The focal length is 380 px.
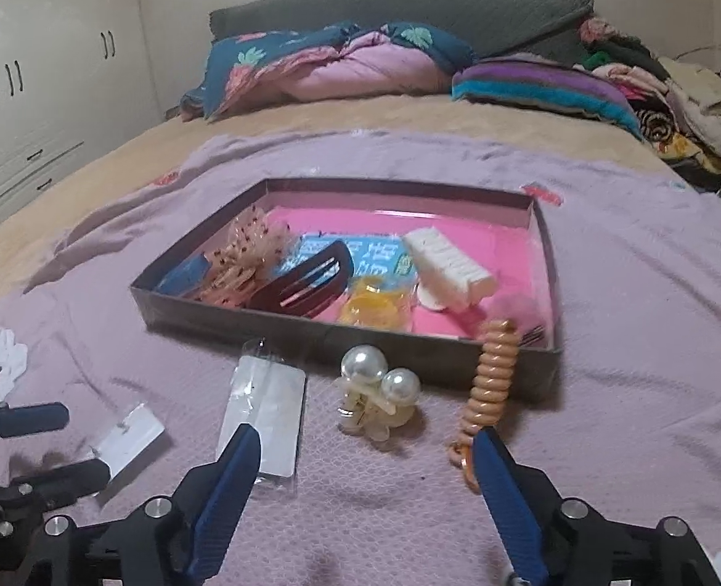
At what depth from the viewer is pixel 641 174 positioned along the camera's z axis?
1.714 ft

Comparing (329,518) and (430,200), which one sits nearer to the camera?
(329,518)

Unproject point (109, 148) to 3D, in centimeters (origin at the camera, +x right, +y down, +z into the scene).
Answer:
(-172.2, -105.2, 206.4)

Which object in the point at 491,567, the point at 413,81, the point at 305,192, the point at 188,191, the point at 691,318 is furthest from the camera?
the point at 413,81

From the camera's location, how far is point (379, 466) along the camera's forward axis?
0.567ft

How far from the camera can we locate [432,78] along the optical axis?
1.160 meters

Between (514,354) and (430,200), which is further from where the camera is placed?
(430,200)

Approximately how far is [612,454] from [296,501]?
0.167m

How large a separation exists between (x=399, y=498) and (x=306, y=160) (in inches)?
19.86

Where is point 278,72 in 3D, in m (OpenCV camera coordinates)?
(-0.283, -0.773, 1.134)

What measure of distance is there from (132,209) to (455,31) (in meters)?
1.848

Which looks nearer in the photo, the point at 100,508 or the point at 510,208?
the point at 100,508

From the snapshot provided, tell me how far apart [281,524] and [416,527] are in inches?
2.52

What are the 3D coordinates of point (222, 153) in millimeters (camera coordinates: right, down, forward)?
(-240, -250, 602)

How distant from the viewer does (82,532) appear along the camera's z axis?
0.057 meters

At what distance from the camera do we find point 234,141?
2.259ft

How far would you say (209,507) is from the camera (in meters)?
0.071

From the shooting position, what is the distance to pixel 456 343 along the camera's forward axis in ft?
0.607

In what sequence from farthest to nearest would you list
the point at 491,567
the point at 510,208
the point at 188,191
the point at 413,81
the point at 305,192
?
the point at 413,81 → the point at 188,191 → the point at 305,192 → the point at 510,208 → the point at 491,567

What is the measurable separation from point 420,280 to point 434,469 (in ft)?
0.484

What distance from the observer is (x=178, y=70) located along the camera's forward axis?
2201mm

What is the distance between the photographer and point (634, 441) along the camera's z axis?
0.516ft

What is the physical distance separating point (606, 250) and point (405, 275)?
0.205 meters
